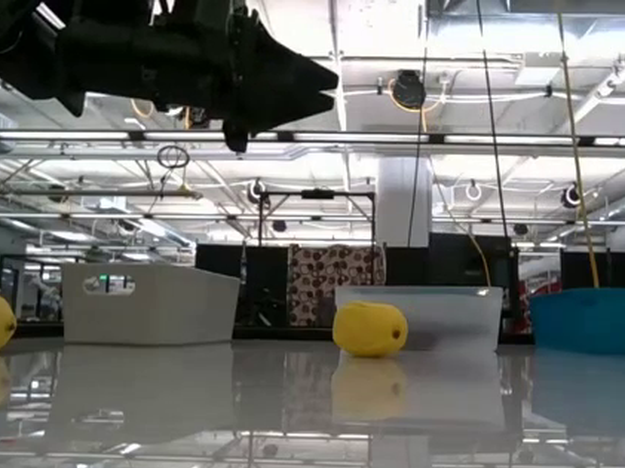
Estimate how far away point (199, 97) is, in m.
0.381
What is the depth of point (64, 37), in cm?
35.7
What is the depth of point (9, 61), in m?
0.358
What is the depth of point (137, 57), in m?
0.362
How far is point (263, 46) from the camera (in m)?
0.367
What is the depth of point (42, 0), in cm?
35.5
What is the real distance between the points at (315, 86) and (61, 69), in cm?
19.0
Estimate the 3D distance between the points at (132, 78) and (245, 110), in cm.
9.2
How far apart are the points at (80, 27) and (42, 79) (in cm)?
5.0
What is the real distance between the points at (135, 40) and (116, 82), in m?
0.035
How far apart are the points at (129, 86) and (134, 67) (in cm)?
1.7
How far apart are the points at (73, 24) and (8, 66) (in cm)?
5.8
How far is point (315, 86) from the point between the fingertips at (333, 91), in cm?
2.8
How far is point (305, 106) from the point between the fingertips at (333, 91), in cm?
2.9
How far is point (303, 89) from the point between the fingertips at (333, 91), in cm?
3.5
